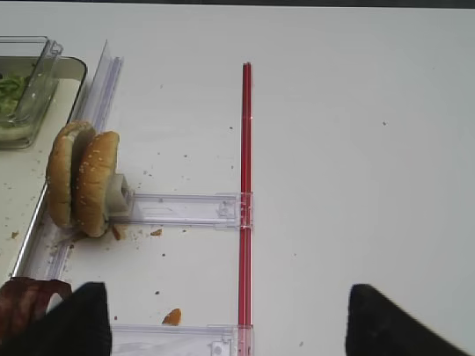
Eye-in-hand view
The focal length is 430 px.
side offset from the jaws to the plain sesame bun seen at 97,170: 10.2 cm left.
sideways alignment to the unpatched bun seen at 73,138: 12.2 cm left.
forward gap from the jaw tips along the gripper's axis to the plain sesame bun seen at 97,170: 22.4 cm.
gripper advance to level with the unpatched bun seen at 73,138: 23.7 cm.
